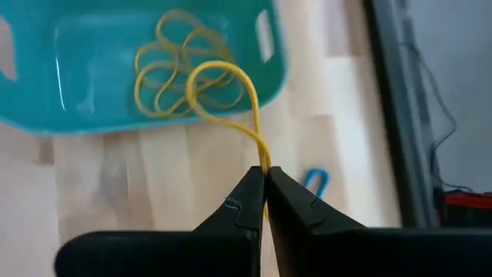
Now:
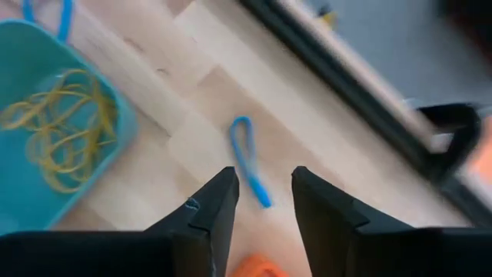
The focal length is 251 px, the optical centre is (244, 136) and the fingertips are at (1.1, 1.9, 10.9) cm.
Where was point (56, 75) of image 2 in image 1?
[225, 21]
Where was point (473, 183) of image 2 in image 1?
out of view
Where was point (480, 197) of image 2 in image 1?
out of view
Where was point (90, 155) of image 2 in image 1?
[184, 100]
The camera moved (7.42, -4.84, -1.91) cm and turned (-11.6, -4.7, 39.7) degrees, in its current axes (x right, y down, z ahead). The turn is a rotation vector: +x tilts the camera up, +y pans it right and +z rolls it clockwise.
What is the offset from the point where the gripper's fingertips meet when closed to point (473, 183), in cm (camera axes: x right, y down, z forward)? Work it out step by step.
Same point in image 1: out of view, so can't triangulate
Estimated depth ≈ 22.5 cm
Right of the camera ≈ 20.8 cm
Down from the camera ≈ 4.2 cm
Offset = (right, down, depth) - fingertips = (20.8, 4.2, 22.5) - (1.1, 1.9, 10.9) = (19.7, 2.3, 11.6) cm
Would closing now pinch that exact spot? no
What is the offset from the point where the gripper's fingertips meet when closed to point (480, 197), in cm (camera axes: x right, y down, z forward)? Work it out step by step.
Same point in image 1: out of view, so can't triangulate
Estimated depth ≈ 22.5 cm
Right of the camera ≈ 21.4 cm
Down from the camera ≈ 5.5 cm
Offset = (right, down, depth) - fingertips = (21.4, 5.5, 22.5) - (1.1, 1.9, 10.9) = (20.3, 3.6, 11.6) cm
Would closing now pinch that exact spot? no
